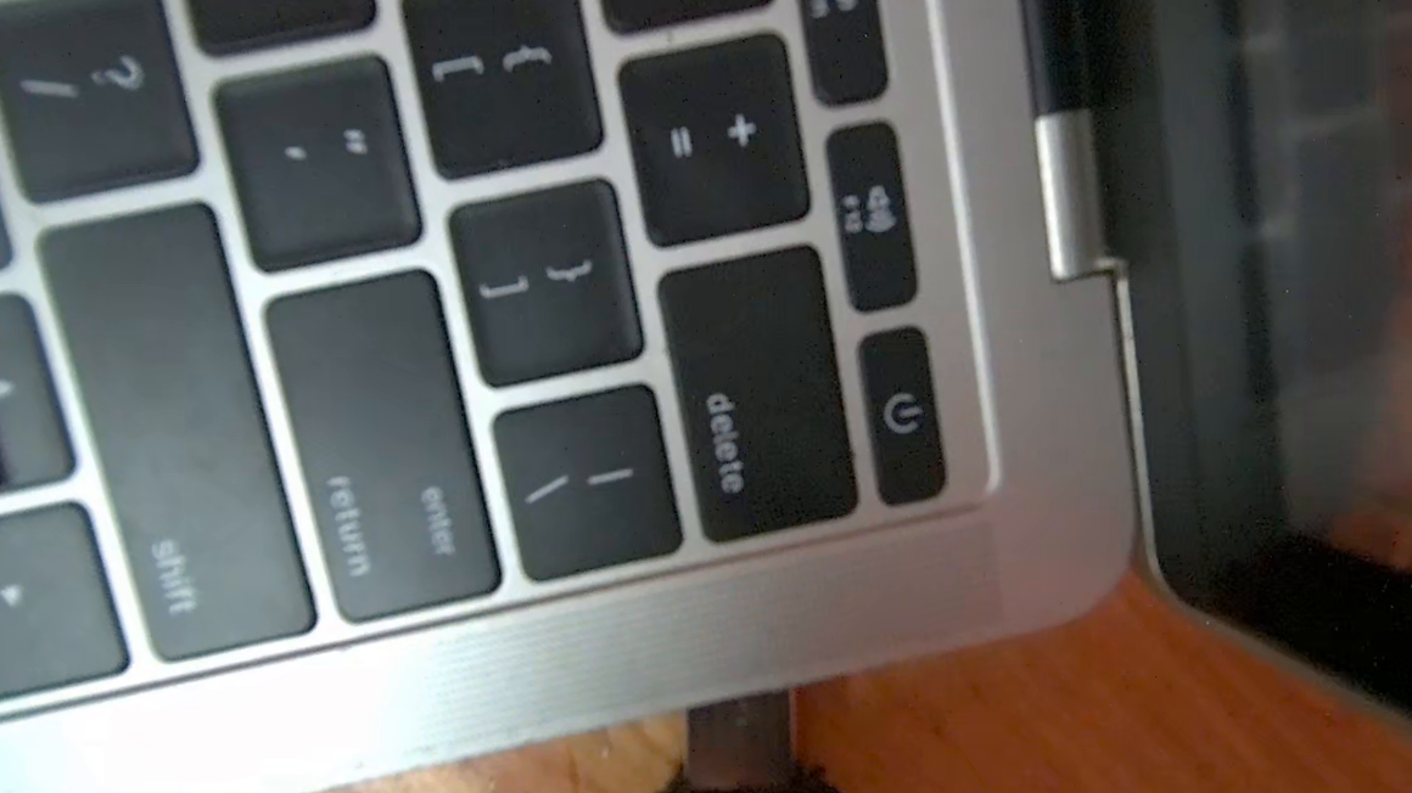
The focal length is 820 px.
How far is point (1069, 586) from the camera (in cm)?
9.1
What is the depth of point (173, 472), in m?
0.076
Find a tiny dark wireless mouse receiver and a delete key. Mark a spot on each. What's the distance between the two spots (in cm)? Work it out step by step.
Tiny dark wireless mouse receiver: at (739, 741), depth ~ 9.1 cm
Delete key: at (757, 392), depth ~ 8.2 cm
Gap across the image ~ 3.7 cm
Depth gap = 9.1 - 8.2 = 0.9 cm
Straight-line distance = sqrt(gap across the image**2 + depth gap**2) = sqrt(3.7**2 + 0.9**2) = 3.8 cm
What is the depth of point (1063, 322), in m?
0.083
